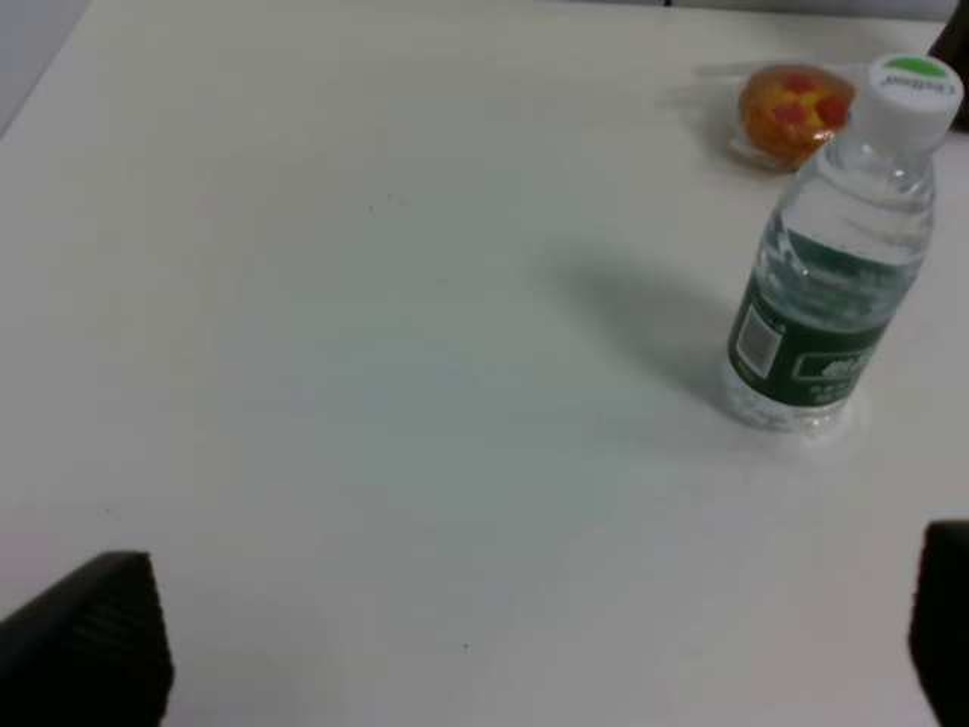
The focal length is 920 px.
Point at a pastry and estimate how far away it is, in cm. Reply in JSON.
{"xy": [791, 111], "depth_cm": 50.5}
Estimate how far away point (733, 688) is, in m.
0.353
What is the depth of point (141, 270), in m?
0.485
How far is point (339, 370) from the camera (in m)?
0.446
